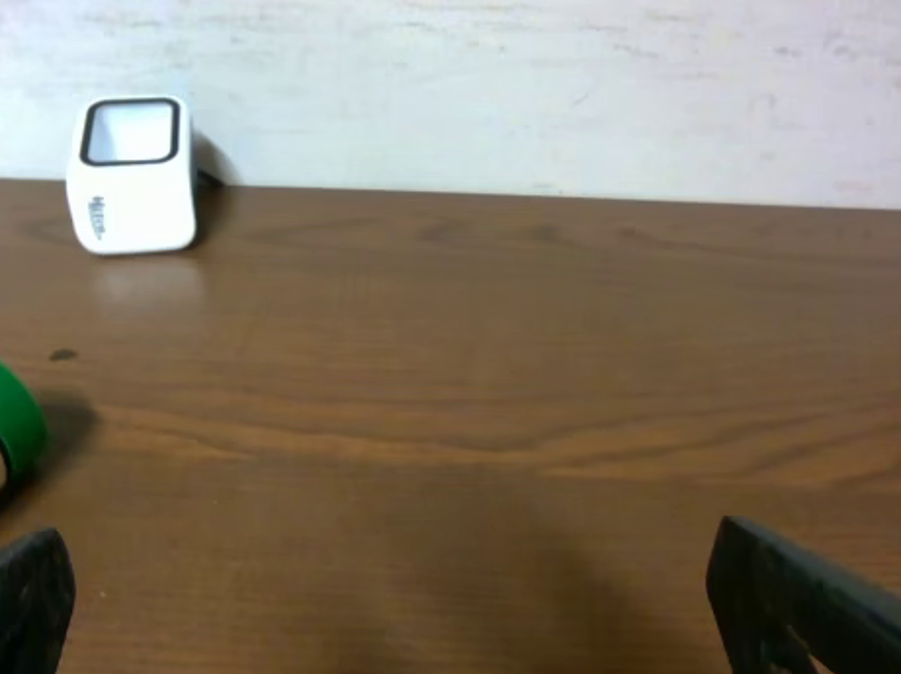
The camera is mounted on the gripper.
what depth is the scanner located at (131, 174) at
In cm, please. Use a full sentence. Seen from the camera, the scanner located at (131, 174) lies at a depth of 43.7 cm.
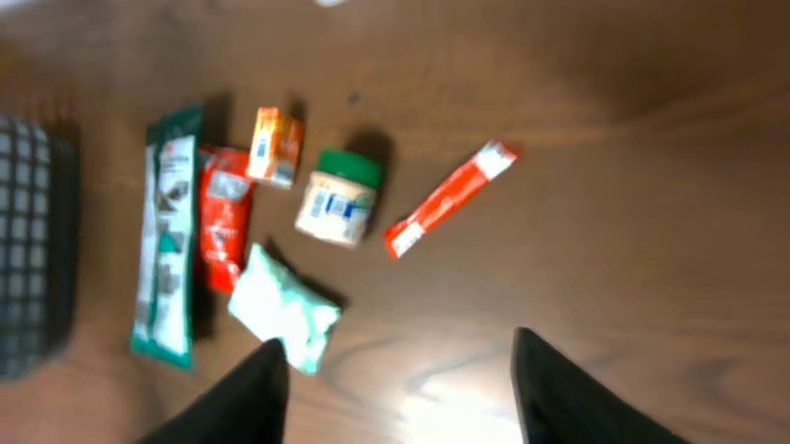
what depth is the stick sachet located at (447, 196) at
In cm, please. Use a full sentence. Seen from the camera, the stick sachet located at (447, 196) lies at a depth of 37.6 cm.
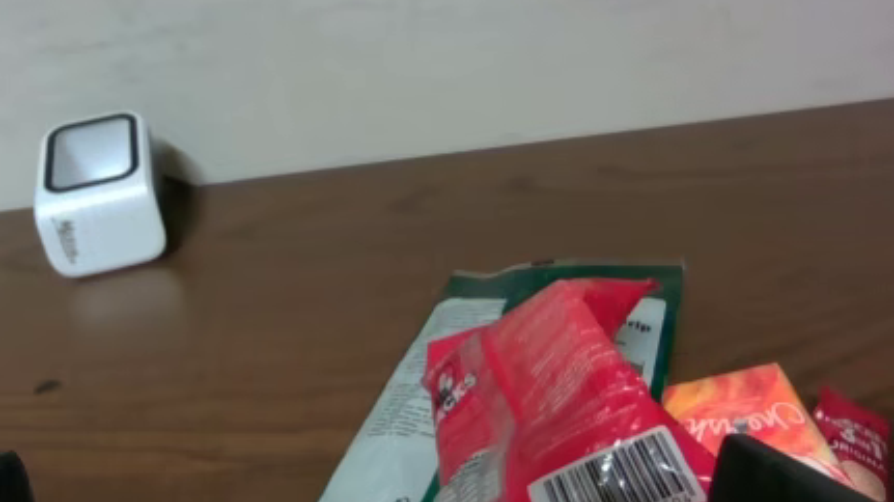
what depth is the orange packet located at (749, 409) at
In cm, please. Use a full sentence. Seen from the camera, the orange packet located at (749, 409) lies at a depth of 26.4 cm.
